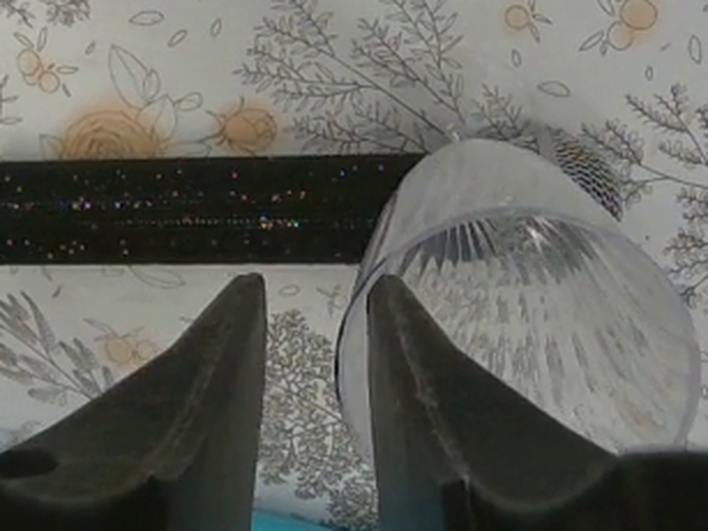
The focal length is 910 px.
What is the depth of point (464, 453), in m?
0.076
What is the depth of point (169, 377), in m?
0.097
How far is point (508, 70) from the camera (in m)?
0.328
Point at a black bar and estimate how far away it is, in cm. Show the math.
Location: (300, 211)
Endpoints: (187, 160), (189, 264)
Apparent span = √((189 - 187)² + (264 - 160)²) = 104 px
True span ≈ 3.7 cm
Distance from the camera = focal length × true span / apparent span = 910 × 3.7 / 104 = 32.4 cm
